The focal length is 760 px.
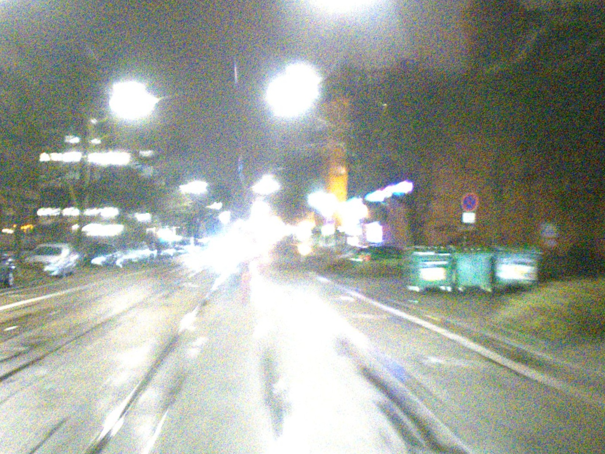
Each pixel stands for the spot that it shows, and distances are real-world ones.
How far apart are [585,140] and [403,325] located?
1342 inches

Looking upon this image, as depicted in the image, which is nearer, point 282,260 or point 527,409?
point 527,409

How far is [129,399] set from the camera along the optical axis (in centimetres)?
776

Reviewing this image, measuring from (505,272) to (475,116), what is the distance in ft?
15.5

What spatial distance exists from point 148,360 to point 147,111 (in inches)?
1362

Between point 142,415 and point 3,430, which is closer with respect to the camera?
point 3,430

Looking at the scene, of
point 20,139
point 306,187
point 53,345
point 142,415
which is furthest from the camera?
point 306,187

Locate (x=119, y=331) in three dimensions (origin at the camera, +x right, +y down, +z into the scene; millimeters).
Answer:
(-3367, 1825, 13831)

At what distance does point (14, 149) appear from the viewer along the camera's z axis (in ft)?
101

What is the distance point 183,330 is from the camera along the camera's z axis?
14.1 metres

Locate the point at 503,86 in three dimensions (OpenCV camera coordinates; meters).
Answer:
(6.44, -4.28, 24.76)

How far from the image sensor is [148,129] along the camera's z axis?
51874 mm

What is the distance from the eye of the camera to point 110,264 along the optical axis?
4606 cm

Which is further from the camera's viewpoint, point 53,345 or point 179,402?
point 53,345

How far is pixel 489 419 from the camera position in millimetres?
7005

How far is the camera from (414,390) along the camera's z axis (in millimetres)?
8427

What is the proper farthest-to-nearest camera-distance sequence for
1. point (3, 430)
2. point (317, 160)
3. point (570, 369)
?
point (317, 160) → point (570, 369) → point (3, 430)

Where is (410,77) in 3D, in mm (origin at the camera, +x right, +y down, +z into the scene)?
(5536, -7351, 39568)

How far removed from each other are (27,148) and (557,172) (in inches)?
974

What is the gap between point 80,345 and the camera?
1173 centimetres

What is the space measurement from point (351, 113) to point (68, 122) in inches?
568

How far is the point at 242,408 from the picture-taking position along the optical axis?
7380 millimetres

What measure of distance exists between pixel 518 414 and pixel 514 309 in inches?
264
